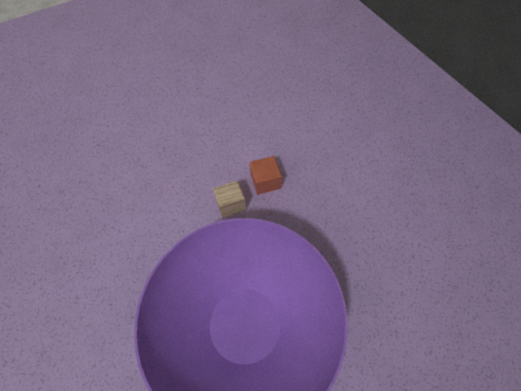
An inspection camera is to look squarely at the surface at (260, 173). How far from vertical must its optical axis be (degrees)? 0
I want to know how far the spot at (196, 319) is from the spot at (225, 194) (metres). 0.13
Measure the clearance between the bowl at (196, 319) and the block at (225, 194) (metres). 0.04
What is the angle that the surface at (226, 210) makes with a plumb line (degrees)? 0
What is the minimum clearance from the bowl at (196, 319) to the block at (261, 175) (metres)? 0.07
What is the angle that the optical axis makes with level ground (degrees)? 62
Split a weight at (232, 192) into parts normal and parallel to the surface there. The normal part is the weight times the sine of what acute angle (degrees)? 90
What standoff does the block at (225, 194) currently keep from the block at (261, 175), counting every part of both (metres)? 0.02
